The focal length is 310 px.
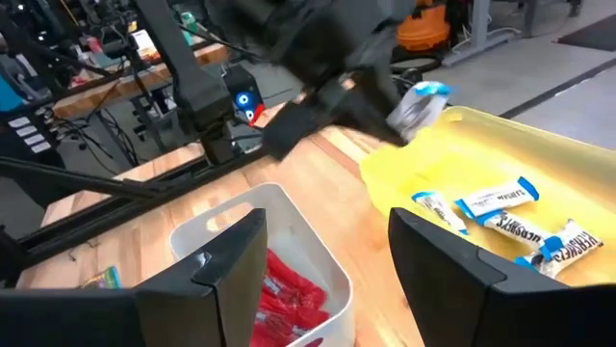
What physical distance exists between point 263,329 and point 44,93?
1621 millimetres

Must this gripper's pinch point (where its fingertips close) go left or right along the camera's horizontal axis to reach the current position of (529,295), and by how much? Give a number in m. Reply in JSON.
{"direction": "right", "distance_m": 0.028}

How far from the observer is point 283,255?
0.384 m

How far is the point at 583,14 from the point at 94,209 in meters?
3.834

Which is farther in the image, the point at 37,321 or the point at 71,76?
the point at 71,76

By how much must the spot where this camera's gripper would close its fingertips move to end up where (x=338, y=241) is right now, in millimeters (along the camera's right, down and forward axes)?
(29, 69, 277)

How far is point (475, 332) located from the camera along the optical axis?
0.208 ft

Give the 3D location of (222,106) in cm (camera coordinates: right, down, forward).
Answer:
(-13.4, -10.3, 50.2)

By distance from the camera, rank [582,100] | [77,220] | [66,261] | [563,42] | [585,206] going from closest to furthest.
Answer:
[585,206], [66,261], [77,220], [582,100], [563,42]

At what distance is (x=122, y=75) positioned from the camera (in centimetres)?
137.9

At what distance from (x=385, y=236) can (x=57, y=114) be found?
1.538 meters

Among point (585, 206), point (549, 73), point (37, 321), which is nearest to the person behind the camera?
point (37, 321)

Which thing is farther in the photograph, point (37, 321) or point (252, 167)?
point (252, 167)

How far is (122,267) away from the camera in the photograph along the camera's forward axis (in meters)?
0.440

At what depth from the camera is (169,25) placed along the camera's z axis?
446 millimetres

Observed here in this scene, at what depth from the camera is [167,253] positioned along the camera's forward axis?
44.1cm

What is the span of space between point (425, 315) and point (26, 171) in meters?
0.547

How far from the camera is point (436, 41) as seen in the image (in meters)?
2.792

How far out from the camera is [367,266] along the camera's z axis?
0.348 meters

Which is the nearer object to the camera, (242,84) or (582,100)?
(242,84)

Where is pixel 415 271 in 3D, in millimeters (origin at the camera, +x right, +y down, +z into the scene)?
(31, 28, 88)

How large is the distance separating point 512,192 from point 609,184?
8.5cm

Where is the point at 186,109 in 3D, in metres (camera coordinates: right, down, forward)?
(-0.183, -0.093, 0.477)

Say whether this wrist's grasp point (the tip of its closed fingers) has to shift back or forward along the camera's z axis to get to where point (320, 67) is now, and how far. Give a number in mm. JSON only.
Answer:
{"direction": "forward", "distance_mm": 134}

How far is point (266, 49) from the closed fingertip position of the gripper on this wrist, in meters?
0.192

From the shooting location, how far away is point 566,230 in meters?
0.300

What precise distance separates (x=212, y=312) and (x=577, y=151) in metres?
0.419
